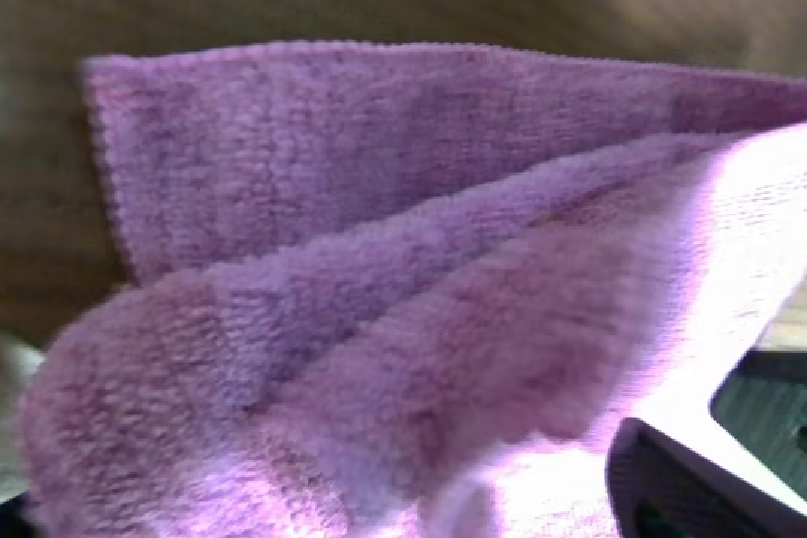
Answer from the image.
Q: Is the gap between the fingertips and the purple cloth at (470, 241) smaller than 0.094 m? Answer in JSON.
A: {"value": true}
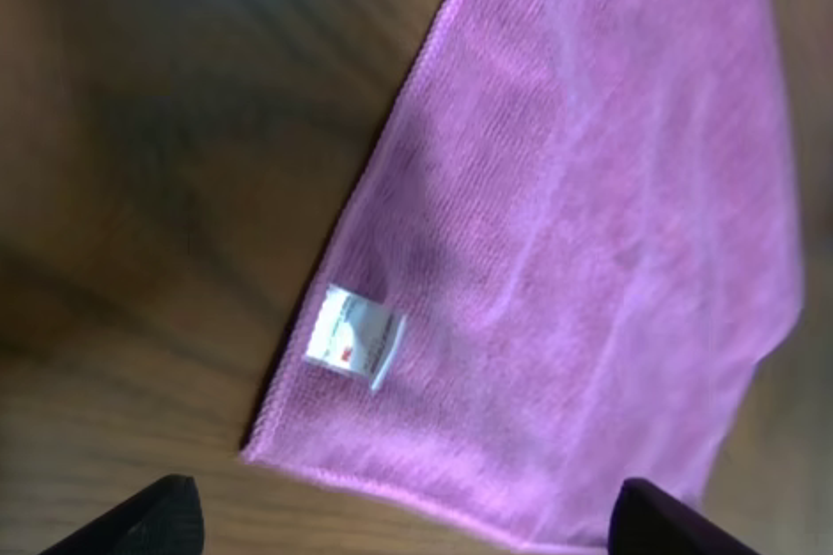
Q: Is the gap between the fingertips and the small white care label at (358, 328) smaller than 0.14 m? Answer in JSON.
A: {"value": true}
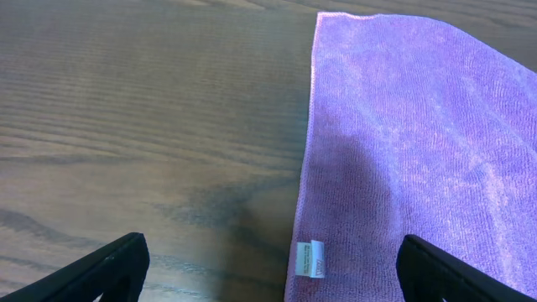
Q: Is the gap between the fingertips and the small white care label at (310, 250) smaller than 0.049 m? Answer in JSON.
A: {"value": false}
